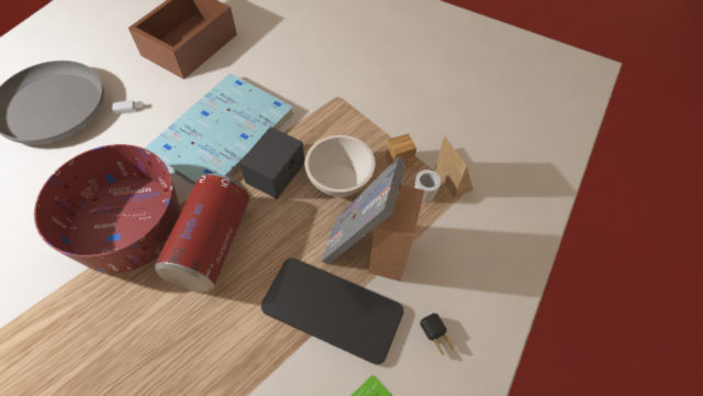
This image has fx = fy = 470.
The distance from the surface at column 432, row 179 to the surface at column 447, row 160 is 3.2 cm.
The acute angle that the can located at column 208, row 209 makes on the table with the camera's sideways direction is 77°.
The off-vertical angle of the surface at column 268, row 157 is 90°.
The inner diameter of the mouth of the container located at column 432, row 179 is 2.2 cm.
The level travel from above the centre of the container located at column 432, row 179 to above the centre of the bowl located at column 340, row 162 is 11.1 cm.
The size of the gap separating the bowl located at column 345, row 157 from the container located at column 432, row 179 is 5.3 cm.
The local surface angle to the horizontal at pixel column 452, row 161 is 90°.
